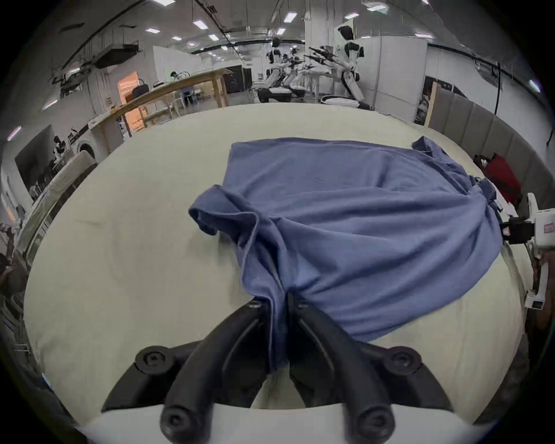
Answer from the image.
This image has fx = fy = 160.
In terms of distance from the camera, does the spot at pixel (164, 177) exceed the spot at pixel (246, 83)? Write 1 for yes and 0 for no. Answer: 0
In terms of distance from the camera, does the spot at pixel (298, 116) exceed the spot at pixel (380, 101)? Write 1 for yes and 0 for no. Answer: 0
In terms of distance from the camera, does the spot at pixel (163, 167) exceed the spot at pixel (148, 135)? Write 1 for yes and 0 for no. Answer: 0
For the log: distance between the spot at pixel (298, 116) and the spot at pixel (246, 83)? [cm] Round it. Reply in plain English. Answer: Straight-line distance, the spot at pixel (298, 116) to the spot at pixel (246, 83): 845 cm.
What's the range from the camera to the spot at pixel (166, 139)? [cm] Round it. Answer in a sentence. Answer: The distance from the camera to the spot at pixel (166, 139) is 41 cm.
How far off is the spot at pixel (163, 167) from the spot at pixel (148, 135)? [cm] Round it. Answer in a sentence. Answer: The direct distance between the spot at pixel (148, 135) and the spot at pixel (163, 167) works out to 55 cm.
